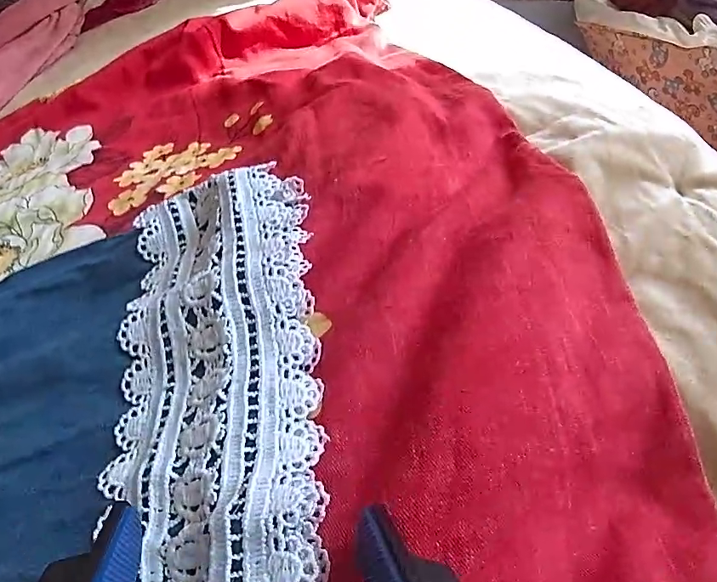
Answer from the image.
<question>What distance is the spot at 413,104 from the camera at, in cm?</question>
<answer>28.4 cm</answer>
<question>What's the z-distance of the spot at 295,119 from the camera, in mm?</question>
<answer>301 mm</answer>
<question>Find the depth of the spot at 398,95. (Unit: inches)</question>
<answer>11.6 in</answer>
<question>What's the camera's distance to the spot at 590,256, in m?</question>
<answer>0.198 m</answer>
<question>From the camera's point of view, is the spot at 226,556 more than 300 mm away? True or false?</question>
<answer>false</answer>
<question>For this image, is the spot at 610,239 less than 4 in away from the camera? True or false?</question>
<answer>false</answer>
